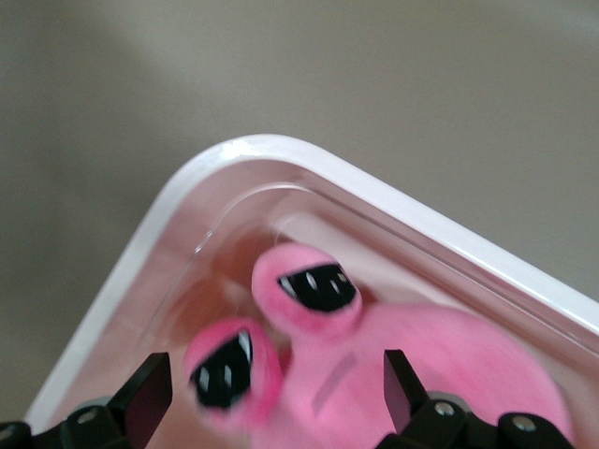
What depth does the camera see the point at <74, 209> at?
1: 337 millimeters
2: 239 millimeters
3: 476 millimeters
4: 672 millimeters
1

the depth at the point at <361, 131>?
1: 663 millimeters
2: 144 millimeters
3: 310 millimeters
3

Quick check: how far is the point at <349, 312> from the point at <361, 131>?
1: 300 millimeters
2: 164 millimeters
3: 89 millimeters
2

